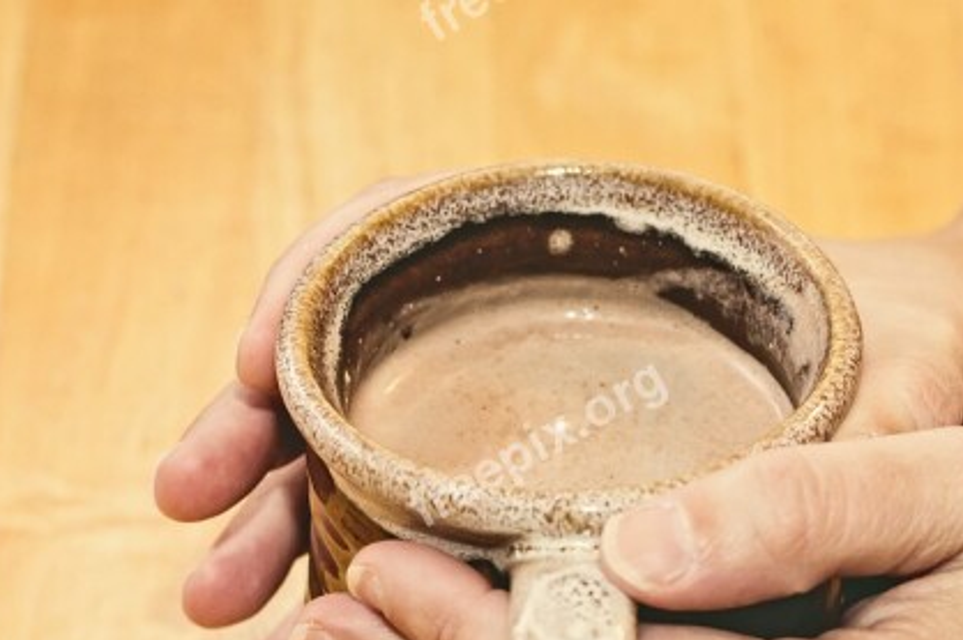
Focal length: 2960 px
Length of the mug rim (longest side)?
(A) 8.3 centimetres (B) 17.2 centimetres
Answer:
A
